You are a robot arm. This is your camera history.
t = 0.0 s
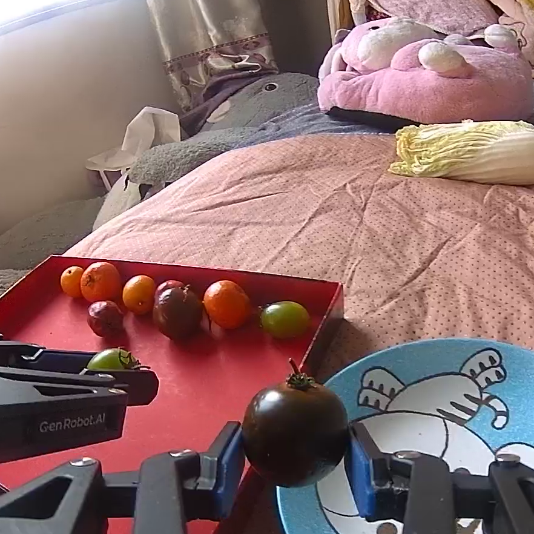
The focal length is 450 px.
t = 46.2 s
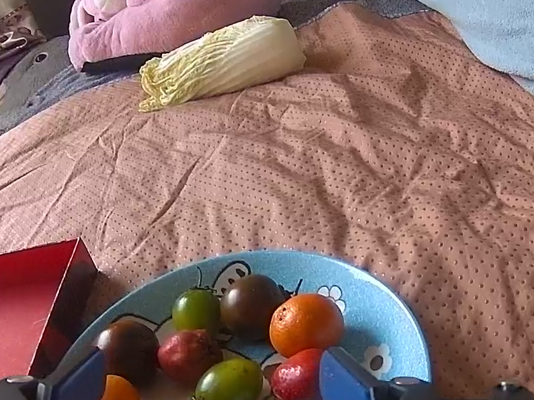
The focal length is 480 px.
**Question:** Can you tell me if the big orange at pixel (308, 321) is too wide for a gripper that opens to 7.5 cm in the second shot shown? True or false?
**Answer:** False

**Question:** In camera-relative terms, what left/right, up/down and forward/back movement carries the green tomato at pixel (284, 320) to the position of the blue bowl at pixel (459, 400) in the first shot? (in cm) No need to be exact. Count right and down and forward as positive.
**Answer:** 12, 5, -5

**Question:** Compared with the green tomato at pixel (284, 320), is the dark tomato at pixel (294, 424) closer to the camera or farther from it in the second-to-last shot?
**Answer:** closer

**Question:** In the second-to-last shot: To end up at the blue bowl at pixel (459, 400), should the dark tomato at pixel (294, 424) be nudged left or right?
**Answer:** right

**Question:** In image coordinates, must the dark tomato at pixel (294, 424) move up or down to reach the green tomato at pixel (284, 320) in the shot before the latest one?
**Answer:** up

